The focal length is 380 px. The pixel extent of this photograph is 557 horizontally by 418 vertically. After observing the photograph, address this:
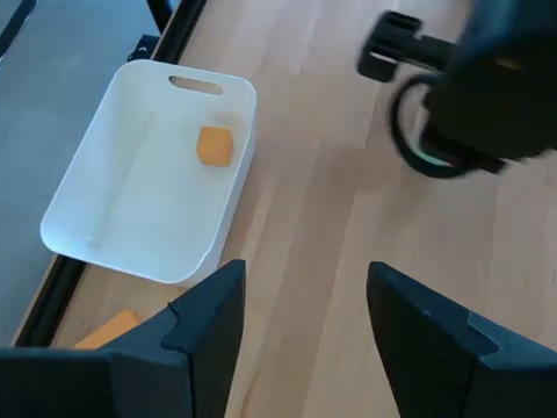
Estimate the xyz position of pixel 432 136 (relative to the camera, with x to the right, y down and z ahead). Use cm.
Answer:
(9.5, -4.5, 23.3)

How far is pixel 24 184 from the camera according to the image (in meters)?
1.404

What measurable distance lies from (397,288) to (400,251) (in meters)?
0.302

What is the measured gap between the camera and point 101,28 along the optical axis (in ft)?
5.542

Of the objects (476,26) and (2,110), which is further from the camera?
(2,110)

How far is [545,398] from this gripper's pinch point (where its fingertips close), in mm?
69

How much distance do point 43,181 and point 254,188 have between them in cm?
132.6

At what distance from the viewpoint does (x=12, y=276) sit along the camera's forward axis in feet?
4.170

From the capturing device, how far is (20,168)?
1.431 metres

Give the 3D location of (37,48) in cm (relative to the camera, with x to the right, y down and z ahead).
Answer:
(-108.1, -72.1, 166.3)

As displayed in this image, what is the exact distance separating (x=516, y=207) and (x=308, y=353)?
0.846 ft

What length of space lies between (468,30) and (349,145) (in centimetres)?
25.1

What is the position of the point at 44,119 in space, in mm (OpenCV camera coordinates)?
(-955, -367, 1515)

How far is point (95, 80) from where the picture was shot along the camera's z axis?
1.573 metres

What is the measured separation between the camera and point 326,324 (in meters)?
0.350

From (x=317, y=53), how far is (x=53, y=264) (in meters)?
0.380

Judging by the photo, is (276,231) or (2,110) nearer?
(276,231)

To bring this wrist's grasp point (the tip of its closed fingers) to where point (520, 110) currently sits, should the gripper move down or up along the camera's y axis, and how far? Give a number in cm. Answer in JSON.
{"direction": "up", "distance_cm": 6.4}

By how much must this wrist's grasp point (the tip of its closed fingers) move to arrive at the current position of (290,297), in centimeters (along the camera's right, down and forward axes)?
(0.3, 6.5, 25.1)

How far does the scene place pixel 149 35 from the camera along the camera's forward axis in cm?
159.3

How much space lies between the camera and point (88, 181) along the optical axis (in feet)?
1.165

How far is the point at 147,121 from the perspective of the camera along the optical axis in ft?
1.388

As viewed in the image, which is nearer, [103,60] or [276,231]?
[276,231]

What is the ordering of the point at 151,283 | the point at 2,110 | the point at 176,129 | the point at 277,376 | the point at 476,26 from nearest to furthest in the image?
the point at 476,26 → the point at 277,376 → the point at 151,283 → the point at 176,129 → the point at 2,110

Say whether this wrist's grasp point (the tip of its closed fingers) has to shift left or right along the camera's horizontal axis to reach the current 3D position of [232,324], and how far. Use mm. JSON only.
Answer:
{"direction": "left", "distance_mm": 19}

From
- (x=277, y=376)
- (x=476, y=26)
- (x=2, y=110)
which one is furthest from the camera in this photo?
(x=2, y=110)

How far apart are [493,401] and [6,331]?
1.503 meters
